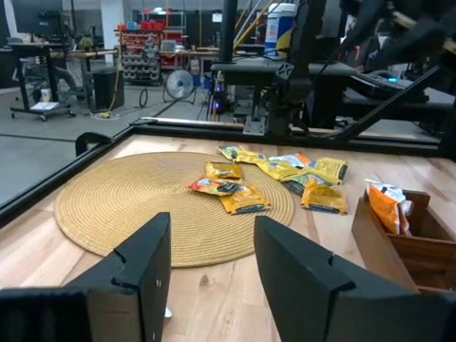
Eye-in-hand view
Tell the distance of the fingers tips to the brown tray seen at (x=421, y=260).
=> ~31.6 cm
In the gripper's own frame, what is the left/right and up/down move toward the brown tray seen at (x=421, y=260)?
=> right 22.9 cm, down 13.6 cm
